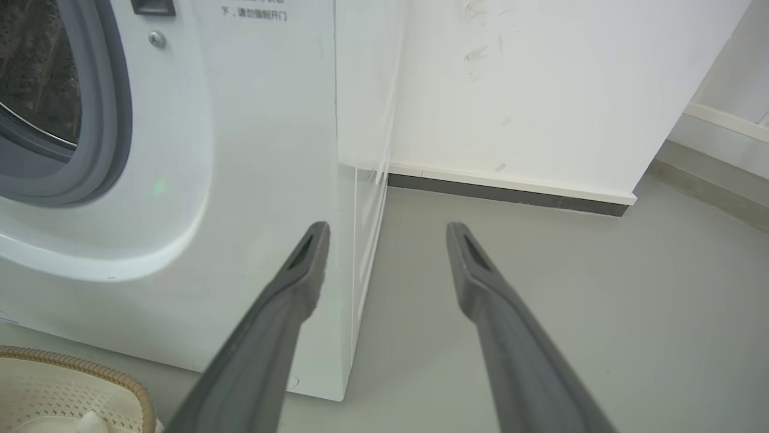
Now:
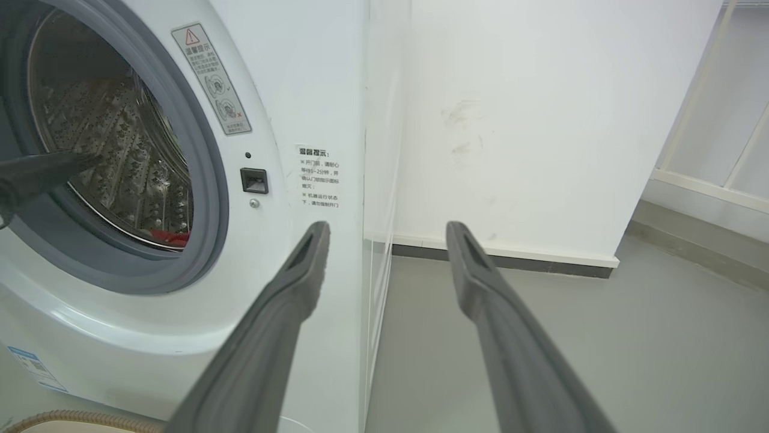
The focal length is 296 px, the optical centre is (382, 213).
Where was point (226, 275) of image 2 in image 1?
[144, 174]
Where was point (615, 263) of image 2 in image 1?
[632, 200]
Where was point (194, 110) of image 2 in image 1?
out of view
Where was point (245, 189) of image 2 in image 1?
[137, 9]
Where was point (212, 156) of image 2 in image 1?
out of view
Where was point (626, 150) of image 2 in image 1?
[673, 65]
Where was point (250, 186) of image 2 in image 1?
[145, 4]
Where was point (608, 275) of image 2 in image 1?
[622, 212]
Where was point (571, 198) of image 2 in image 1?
[598, 123]
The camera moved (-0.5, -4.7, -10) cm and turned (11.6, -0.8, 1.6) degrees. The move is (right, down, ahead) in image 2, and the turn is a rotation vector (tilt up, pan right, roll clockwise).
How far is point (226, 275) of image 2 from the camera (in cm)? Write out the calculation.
Match in image 1: (144, 174)
Lens distortion: small
With the camera's turn undone = (144, 174) rotated by (-11.6, 0.8, -1.6) degrees = (151, 241)
Parallax in x = 151 - 226 = -75 px
Pixels from centre = 151 - 382 = -231 px
Depth = (focal length × move right - pixels from centre × move ahead) / parallax = (296 × (-0.5) - (-231) × (-10)) / (-75) = (-148 - 2310) / (-75) = -2458 / (-75) = 32.8 cm
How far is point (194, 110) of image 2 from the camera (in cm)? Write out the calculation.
Match in image 1: out of view, so can't triangulate
Depth ≈ 24.0 cm
